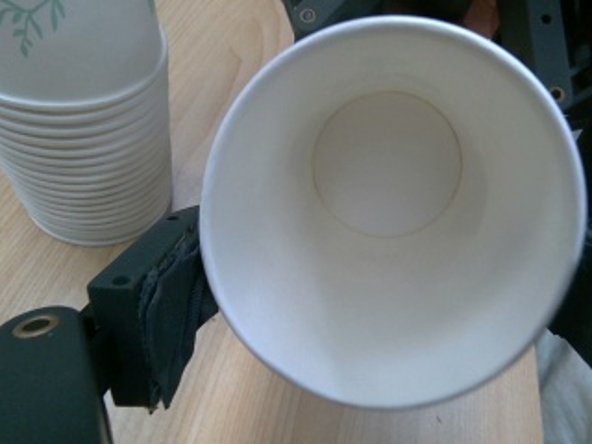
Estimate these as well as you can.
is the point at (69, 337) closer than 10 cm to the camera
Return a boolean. true
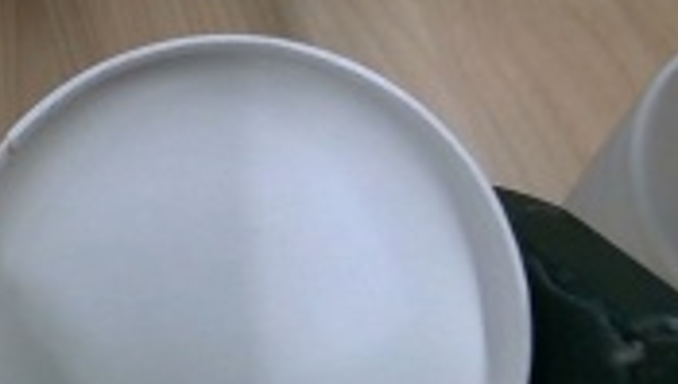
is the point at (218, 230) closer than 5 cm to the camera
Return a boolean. false
